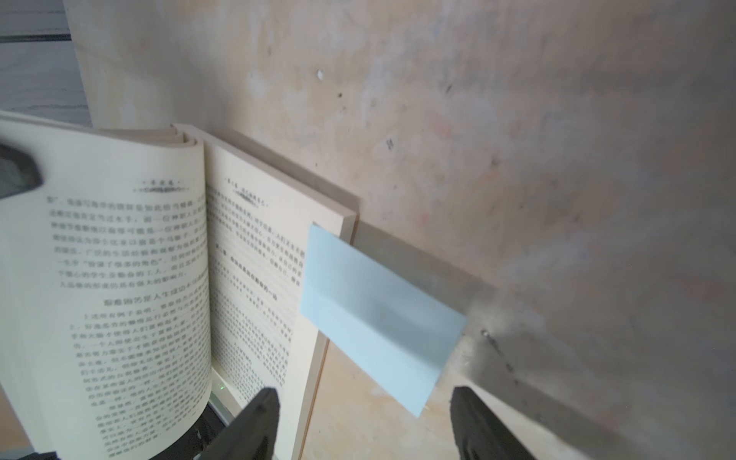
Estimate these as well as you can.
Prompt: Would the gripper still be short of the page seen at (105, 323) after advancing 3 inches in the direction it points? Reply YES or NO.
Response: NO

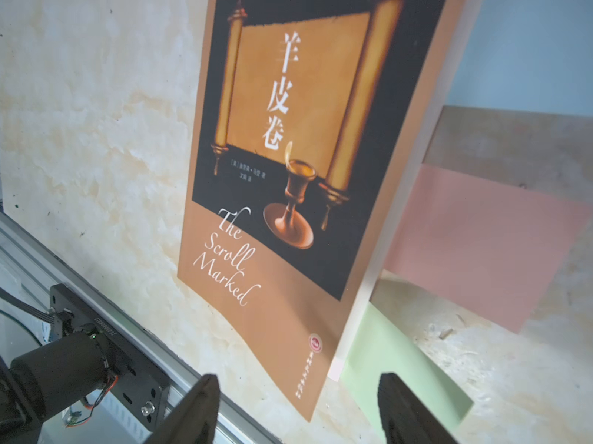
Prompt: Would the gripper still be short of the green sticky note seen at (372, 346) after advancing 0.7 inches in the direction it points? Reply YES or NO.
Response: YES

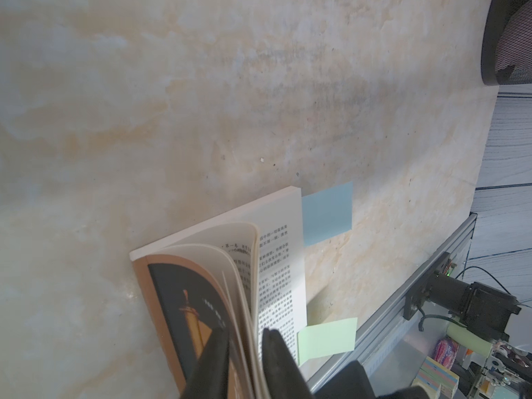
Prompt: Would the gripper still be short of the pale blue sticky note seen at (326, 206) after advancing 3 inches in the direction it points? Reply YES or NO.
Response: YES

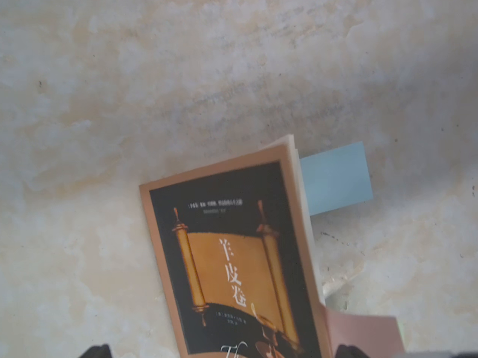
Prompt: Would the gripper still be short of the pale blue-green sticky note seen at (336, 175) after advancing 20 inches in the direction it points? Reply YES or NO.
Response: NO

